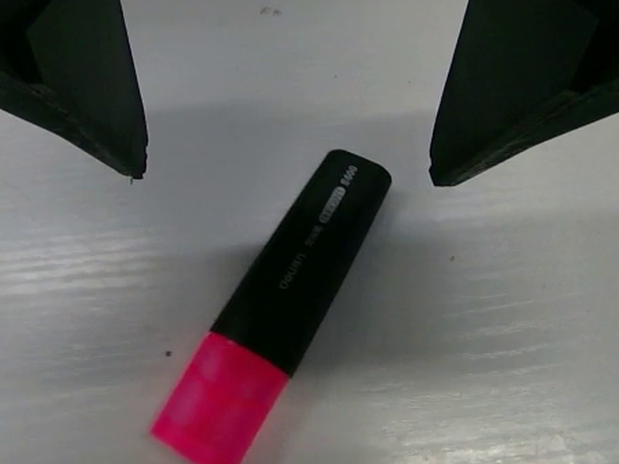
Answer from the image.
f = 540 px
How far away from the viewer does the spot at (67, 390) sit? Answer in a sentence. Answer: It's roughly 158 millimetres from the lens.
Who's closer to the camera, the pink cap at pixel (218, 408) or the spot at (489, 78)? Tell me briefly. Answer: The spot at (489, 78), by the look of it.
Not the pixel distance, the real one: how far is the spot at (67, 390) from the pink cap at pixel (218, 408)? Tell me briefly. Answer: roughly 52 millimetres
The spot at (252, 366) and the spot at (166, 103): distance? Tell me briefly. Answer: approx 111 millimetres
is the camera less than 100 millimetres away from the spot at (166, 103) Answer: no
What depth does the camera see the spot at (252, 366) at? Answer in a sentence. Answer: It's roughly 145 millimetres from the lens.
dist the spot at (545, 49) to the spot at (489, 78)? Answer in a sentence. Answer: That's roughly 22 millimetres.
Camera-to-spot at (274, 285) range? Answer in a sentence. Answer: The camera is 155 millimetres from the spot at (274, 285).
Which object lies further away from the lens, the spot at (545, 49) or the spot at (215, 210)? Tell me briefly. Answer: The spot at (215, 210), by depth.
